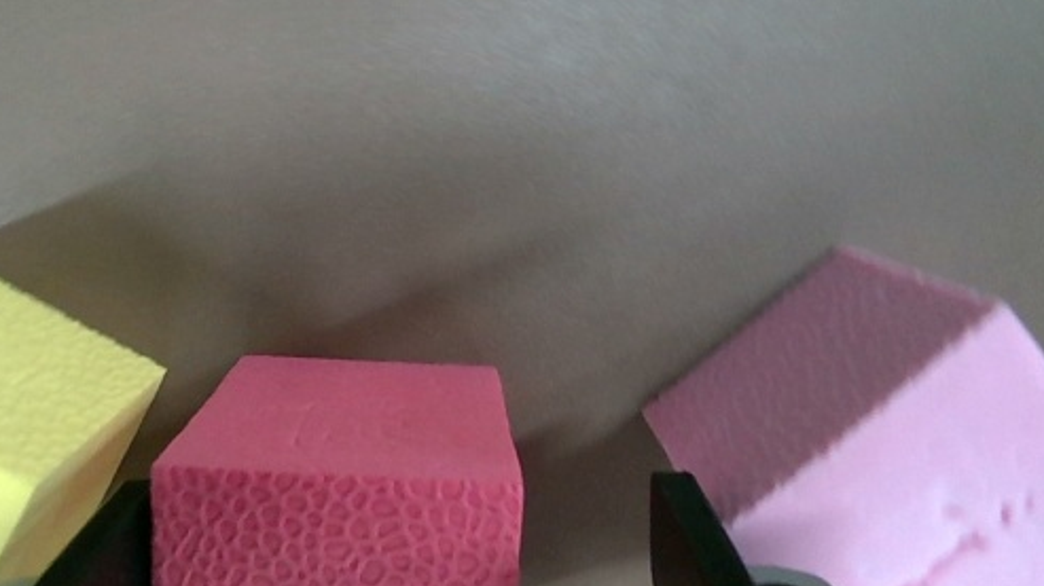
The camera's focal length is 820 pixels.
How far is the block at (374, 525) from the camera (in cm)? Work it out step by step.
Real span ≈ 5.6 cm
Edges: (155, 525), (519, 525)
Span in pixels = 519 - 155 = 364 px
Distance = focal length * real span / span in pixels = 820 * 5.6 / 364 = 12.6 cm
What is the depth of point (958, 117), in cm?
18.1
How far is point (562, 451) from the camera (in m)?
0.19
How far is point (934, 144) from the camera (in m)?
0.18
